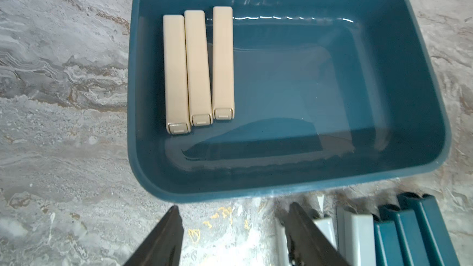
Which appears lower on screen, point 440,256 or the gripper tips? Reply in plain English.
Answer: Point 440,256 is lower in the image.
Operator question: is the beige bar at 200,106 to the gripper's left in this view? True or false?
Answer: true
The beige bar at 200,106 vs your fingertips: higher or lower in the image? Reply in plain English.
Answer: In the image, the beige bar at 200,106 appears higher than the fingertips.
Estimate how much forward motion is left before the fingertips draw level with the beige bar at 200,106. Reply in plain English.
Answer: For the fingertips to be even with the beige bar at 200,106, the arm must advance 5.1 in.
